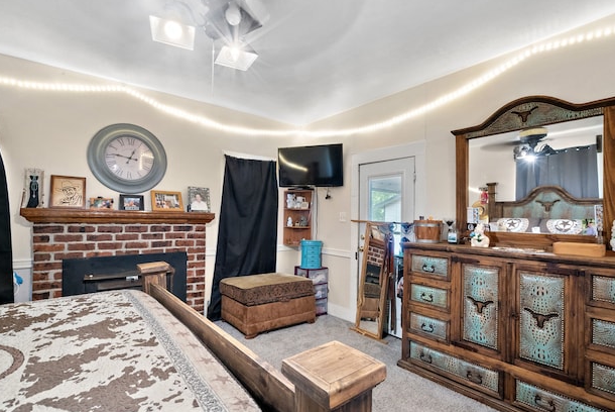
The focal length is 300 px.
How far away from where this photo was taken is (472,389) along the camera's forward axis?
6.86ft

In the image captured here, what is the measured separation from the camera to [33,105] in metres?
2.71

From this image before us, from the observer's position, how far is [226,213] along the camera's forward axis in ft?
12.1

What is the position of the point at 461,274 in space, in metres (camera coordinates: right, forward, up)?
(1.15, 2.21, -0.51)

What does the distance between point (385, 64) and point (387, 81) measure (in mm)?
368

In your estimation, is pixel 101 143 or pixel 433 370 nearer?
pixel 433 370

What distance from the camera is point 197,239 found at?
3.42 meters

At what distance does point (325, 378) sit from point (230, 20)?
6.73ft

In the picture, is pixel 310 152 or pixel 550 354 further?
pixel 310 152

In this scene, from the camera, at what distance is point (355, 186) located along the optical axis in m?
3.67

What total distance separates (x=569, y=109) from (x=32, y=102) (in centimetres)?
433

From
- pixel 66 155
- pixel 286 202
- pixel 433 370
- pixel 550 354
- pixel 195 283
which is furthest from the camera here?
pixel 286 202

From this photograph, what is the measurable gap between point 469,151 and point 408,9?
1.27 meters

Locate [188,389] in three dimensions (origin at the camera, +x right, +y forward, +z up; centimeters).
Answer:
(-30, 74, -45)

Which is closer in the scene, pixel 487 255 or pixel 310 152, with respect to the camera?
pixel 487 255

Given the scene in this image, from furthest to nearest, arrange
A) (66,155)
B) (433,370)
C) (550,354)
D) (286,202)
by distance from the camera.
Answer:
(286,202) → (66,155) → (433,370) → (550,354)

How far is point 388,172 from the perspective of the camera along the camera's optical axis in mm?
3311

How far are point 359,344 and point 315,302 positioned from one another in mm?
806

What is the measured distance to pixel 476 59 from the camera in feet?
8.39

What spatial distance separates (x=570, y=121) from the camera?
6.78 feet

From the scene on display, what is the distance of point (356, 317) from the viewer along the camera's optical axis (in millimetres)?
3358

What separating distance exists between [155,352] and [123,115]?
2.93m

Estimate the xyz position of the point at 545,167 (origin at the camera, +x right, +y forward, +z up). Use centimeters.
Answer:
(174, 216, 28)
